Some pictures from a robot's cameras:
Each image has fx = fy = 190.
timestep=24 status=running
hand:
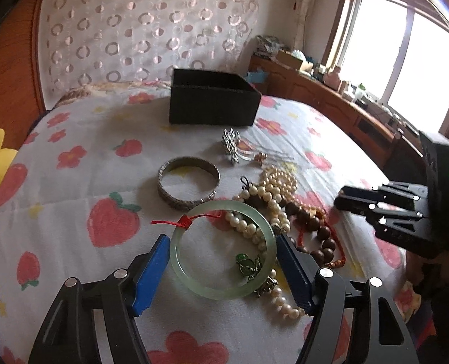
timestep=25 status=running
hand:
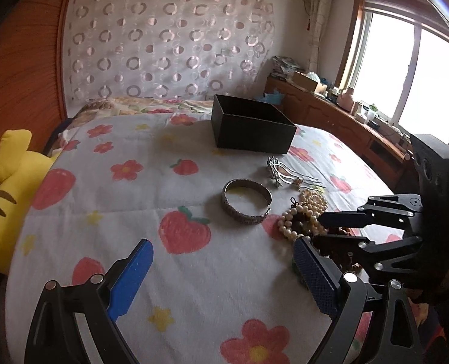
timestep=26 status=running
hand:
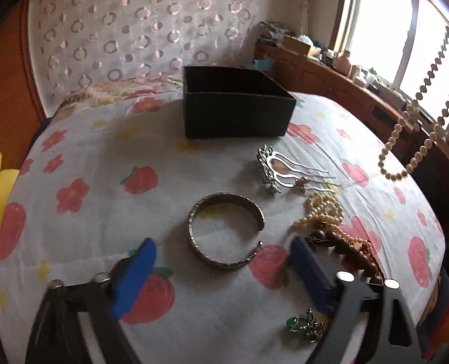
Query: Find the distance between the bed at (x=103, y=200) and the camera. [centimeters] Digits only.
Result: 14.1
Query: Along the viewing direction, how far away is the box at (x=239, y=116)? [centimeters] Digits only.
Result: 19.4
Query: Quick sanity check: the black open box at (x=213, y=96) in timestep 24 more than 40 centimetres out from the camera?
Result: no
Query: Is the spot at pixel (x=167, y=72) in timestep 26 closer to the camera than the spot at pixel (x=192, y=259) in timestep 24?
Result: no
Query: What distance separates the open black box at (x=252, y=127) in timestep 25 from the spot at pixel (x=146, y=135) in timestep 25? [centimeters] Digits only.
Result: 17.4
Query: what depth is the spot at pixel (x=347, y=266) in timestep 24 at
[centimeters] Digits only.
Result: 13.6
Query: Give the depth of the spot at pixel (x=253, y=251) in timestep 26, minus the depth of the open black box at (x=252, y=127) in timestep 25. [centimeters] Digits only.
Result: -14.3
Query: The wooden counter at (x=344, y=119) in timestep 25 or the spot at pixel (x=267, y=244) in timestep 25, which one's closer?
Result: spot at pixel (x=267, y=244) in timestep 25
